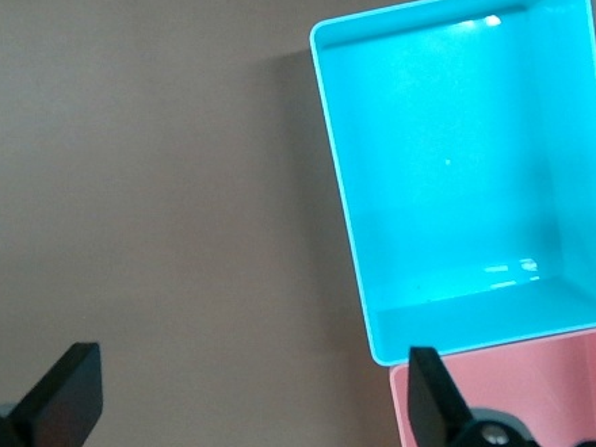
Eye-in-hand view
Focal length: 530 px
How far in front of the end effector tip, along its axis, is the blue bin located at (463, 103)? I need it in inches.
15.6 in
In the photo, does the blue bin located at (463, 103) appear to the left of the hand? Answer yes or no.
No
